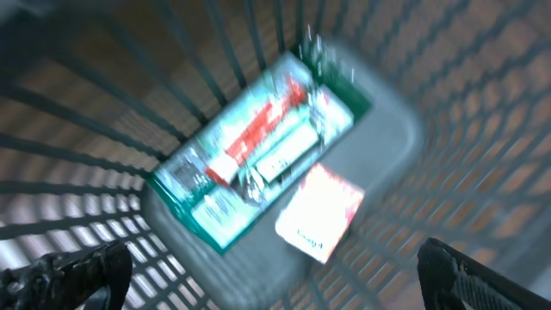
- how far away is the surface at (x=190, y=212) from the camera in this shot
Give it in mm. A rough figure will do.
- 355mm
- Along the viewing direction, how far away is the surface at (x=478, y=284) (mm)? A rough figure will do.
- 65mm
- Which one's further back, the surface at (x=23, y=175) or the surface at (x=399, y=105)?
- The surface at (x=399, y=105)
- From the surface at (x=527, y=118), how far is the surface at (x=497, y=175) (mm)? A rough figure will do.
- 57mm
- Is the surface at (x=497, y=175) farther from the camera than the surface at (x=430, y=129), or is it the other way around?
- The surface at (x=430, y=129)
- Any idea how far the surface at (x=478, y=284) is from the surface at (x=430, y=129) (mm)? A rough figure will do.
- 331mm
- Please tell me the depth of the surface at (x=527, y=118) as seen from the camera. Give it in mm. A rough figure will do.
- 236mm
